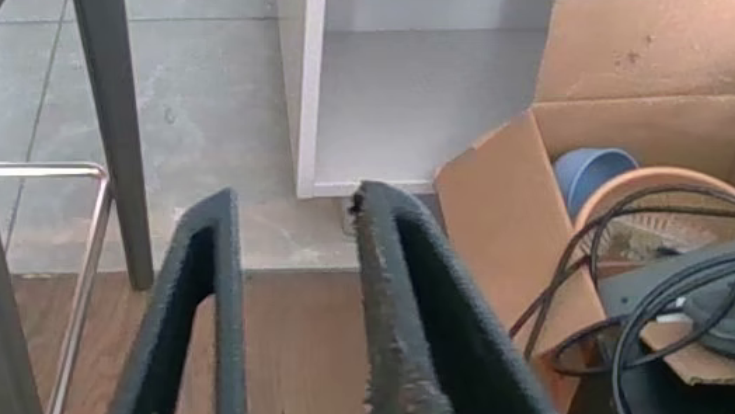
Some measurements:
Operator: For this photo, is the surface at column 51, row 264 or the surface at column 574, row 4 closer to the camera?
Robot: the surface at column 574, row 4
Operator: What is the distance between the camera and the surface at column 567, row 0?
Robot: roughly 0.876 m
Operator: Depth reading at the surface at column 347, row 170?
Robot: roughly 0.998 m
